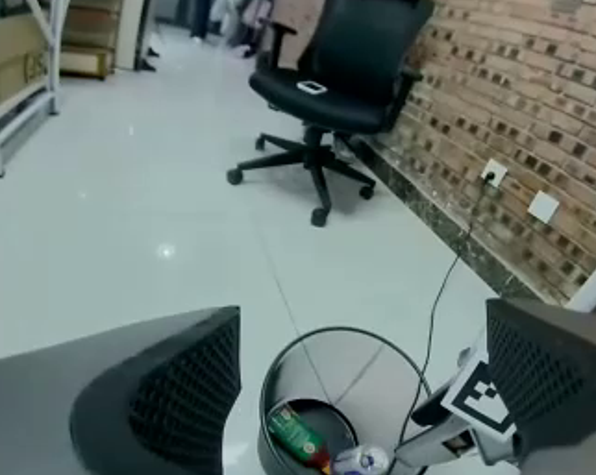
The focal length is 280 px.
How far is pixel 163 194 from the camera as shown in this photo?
3.230 feet

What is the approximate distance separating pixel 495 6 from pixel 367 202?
3.616 ft

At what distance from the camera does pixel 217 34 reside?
420.7 cm

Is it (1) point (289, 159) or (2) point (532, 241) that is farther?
(1) point (289, 159)

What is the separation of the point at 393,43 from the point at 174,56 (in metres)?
2.71

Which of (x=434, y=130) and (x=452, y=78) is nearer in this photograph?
(x=452, y=78)

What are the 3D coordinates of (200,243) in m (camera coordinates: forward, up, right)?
(0.869, -0.022, -0.292)

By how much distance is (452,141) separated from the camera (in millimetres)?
1082

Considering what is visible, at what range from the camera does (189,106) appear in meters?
1.66

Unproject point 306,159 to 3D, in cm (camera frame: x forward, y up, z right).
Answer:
(119.6, 33.5, 2.9)

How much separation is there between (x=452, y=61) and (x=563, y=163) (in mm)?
716

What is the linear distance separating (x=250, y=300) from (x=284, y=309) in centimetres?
8.9

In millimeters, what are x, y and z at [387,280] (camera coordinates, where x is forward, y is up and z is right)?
(934, -153, 297)

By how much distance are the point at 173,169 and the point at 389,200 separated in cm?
102.4

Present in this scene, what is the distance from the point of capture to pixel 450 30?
957 mm

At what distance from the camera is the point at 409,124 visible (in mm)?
1313

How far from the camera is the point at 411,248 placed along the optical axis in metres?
1.11

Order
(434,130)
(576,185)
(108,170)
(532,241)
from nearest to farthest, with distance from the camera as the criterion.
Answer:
(576,185), (532,241), (108,170), (434,130)

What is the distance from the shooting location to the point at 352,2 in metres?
0.95

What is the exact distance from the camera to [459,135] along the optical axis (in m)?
1.04

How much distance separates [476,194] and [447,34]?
0.82m

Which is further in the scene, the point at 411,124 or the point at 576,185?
the point at 411,124

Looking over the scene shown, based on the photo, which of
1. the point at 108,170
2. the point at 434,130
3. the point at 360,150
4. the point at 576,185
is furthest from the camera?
the point at 360,150
